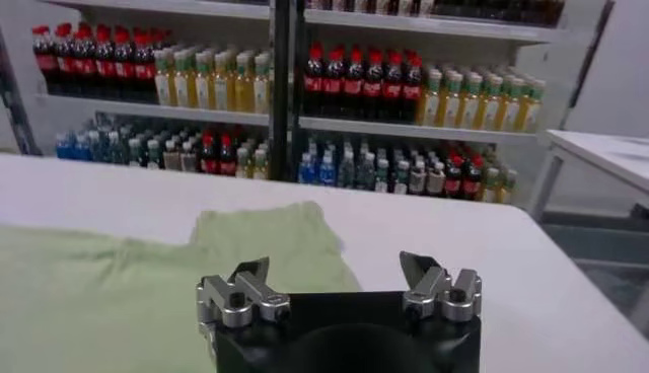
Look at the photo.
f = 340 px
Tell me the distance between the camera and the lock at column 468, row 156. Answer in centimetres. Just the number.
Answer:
Can't see any lock
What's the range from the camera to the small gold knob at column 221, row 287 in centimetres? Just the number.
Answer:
No small gold knob visible
